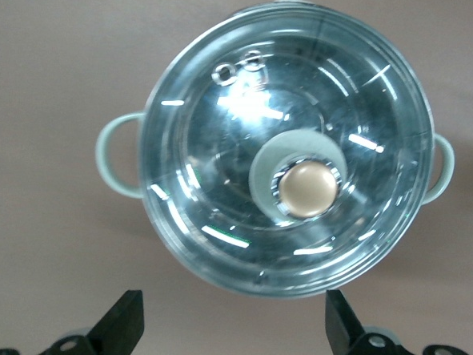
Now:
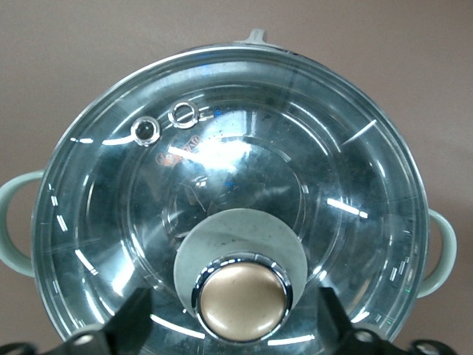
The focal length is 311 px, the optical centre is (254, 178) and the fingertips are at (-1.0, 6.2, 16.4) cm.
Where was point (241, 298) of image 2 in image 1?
[308, 185]
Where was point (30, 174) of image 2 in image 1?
[127, 115]
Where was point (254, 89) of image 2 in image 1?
[289, 41]
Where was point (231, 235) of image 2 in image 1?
[292, 149]
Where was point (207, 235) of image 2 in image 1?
[275, 149]
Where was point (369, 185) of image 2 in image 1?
[385, 122]
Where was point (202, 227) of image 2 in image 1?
[270, 144]
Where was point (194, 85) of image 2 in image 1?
[252, 37]
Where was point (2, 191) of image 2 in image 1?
[105, 130]
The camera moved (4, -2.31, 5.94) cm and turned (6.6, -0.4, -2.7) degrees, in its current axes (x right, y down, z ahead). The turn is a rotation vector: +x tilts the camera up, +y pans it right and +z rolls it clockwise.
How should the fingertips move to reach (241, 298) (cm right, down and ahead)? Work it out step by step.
In image 1: (308, 185)
Lens distortion: small
With the camera's turn undone = (308, 185) rotated by (-6.6, 0.4, 2.7) degrees = (310, 224)
Disparity in y = 224 - 298 = -74 px
Pixels from centre = 224 - 178 = 46 px
Depth = (focal length * move down - pixels from centre * move ahead) / disparity = (311 * (-2.31) - 46 * 5.94) / (-74) = (-718.41 - 273.24) / (-74) = -991.65 / (-74) = 13.4 cm
Right of the camera = (x - centre x) * depth / focal length = (241 - 254) * 13.4 / 311 = -0.6 cm
Down from the camera = (y - centre y) * depth / focal length = (298 - 178) * 13.4 / 311 = 5.2 cm
From the fingertips = (right, down, depth) - fingertips = (-0.6, 5.2, 13.4) - (-1.0, 6.2, 16.4) = (0.4, -1.0, -3.0) cm
Is that point where the fingertips would close? maybe
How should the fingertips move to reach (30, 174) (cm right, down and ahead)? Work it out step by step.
In image 1: (127, 115)
Lens distortion: small
With the camera's turn undone = (127, 115) rotated by (-6.6, 0.4, 2.7) degrees = (134, 146)
Disparity in x = 134 - 30 = 104 px
Pixels from centre = 134 - 254 = -120 px
Depth = (focal length * move right - pixels from centre * move ahead) / disparity = (311 * 4 - (-120) * 5.94) / 104 = (1244 - (-712.8)) / 104 = 1956.8 / 104 = 18.8 cm
Right of the camera ≈ -13.7 cm
Down from the camera ≈ -0.3 cm
From the fingertips = (right, down, depth) - fingertips = (-13.7, -0.3, 18.8) - (-1.0, 6.2, 16.4) = (-12.7, -6.5, 2.4) cm
Is that point where the fingertips would close? no
